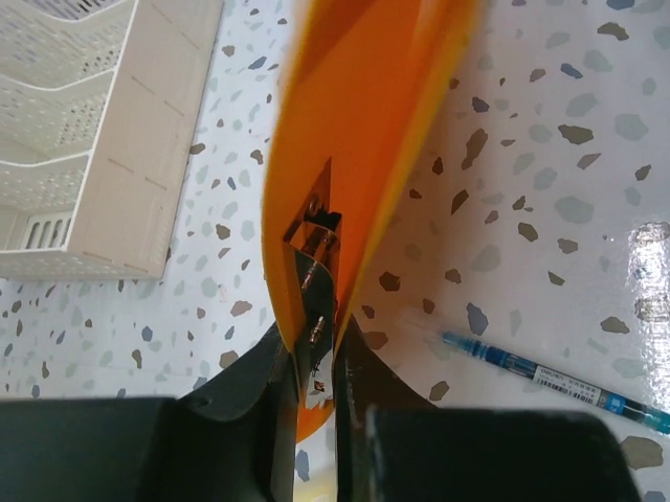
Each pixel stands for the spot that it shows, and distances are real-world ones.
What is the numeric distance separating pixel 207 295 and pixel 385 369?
27.8 cm

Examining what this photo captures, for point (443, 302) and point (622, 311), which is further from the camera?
point (443, 302)

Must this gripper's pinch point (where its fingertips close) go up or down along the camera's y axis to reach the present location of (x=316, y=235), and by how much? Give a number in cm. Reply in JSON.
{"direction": "up", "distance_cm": 2.9}

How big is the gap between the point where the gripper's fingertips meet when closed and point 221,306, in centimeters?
20.5

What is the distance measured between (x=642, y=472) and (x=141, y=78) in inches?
17.50

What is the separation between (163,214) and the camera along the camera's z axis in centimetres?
37.8

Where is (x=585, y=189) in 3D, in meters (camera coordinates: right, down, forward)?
(0.143, -0.038, 0.236)

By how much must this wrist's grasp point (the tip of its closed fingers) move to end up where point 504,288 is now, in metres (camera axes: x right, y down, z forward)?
(0.104, -0.004, 0.092)

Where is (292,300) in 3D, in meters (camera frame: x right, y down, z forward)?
(-0.012, 0.012, 0.102)

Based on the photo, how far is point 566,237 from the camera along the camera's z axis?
234 millimetres

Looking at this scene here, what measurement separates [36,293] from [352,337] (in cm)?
49.0

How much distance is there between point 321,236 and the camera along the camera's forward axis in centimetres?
10.1

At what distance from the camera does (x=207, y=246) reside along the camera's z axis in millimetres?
359

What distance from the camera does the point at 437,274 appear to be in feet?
0.856

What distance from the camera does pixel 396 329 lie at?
0.262 meters

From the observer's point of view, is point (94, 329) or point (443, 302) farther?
point (94, 329)

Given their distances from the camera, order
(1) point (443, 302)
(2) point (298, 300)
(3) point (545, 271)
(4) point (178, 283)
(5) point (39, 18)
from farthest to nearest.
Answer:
(5) point (39, 18), (4) point (178, 283), (1) point (443, 302), (3) point (545, 271), (2) point (298, 300)

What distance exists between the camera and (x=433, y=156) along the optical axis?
0.940ft

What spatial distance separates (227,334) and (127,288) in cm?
13.9

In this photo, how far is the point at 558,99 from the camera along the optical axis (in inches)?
10.19

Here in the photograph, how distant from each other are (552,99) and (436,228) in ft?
0.364

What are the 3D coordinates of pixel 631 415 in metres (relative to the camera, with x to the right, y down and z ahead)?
(0.139, 0.077, 0.193)

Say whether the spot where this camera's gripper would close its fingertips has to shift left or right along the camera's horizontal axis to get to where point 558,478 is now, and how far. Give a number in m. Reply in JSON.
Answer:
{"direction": "right", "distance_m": 0.024}

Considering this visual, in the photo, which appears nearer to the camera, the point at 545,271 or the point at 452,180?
the point at 545,271

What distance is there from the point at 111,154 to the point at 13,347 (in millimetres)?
279

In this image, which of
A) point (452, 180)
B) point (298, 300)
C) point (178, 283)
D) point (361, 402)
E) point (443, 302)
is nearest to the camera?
point (361, 402)

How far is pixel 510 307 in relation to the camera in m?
0.236
